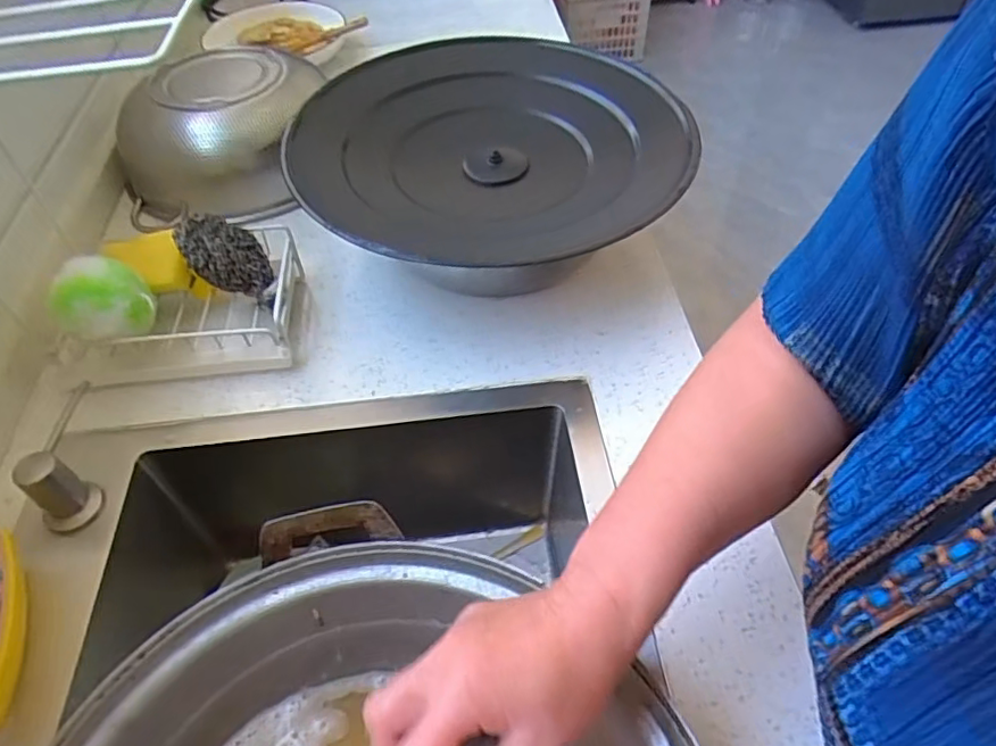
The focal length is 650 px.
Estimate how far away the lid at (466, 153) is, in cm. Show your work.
Opposite edges: (282, 153), (700, 153)
Real span ≈ 38.9 cm
Apparent span = 700 - 282 = 418 px
Distance from the camera = focal length · real span / apparent span = 650 · 38.9 / 418 = 60.5 cm
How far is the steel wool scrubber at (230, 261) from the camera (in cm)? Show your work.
Opposite edges: (176, 225), (271, 285)
Real span ≈ 9.9 cm
Apparent span = √((271 - 176)² + (285 - 225)²) = 112 px
Distance from the camera = focal length · real span / apparent span = 650 · 9.9 / 112 = 57.5 cm
